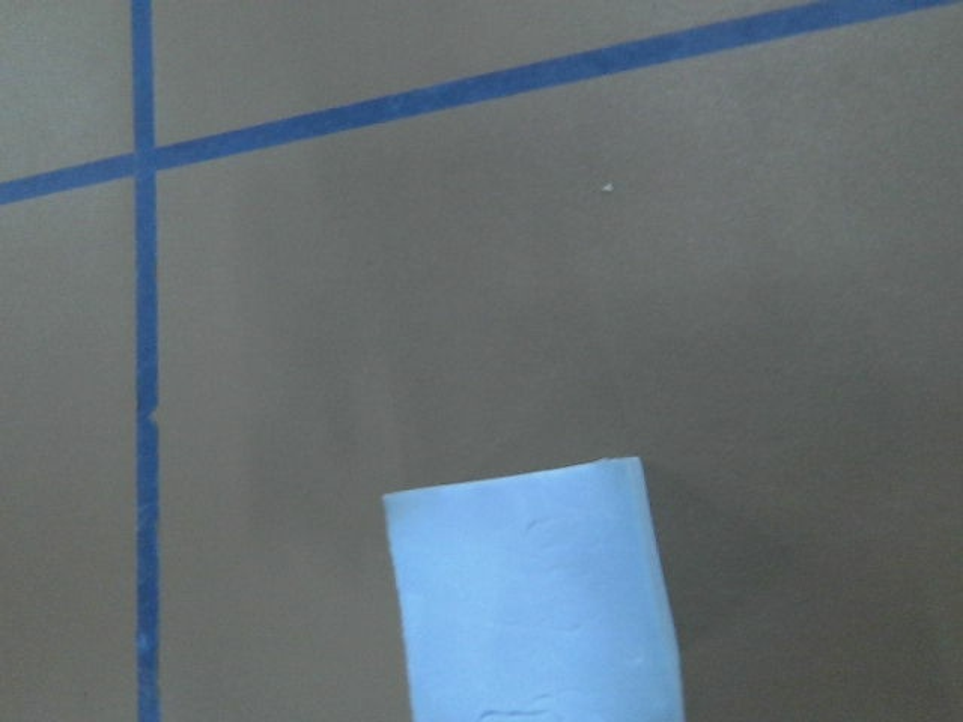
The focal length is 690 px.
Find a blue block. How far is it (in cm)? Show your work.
Pixel: (536, 617)
Endpoints: (403, 622), (664, 587)
Size in the image = √((664 − 403)² + (622 − 587)²) = 263 px
Physical size ≈ 6.3 cm
Distance from the camera = focal length × physical size ÷ size in the image = 690 × 6.3 ÷ 263 = 16.5 cm
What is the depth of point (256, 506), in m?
0.247
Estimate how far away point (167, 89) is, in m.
0.280
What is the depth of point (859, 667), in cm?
19.2
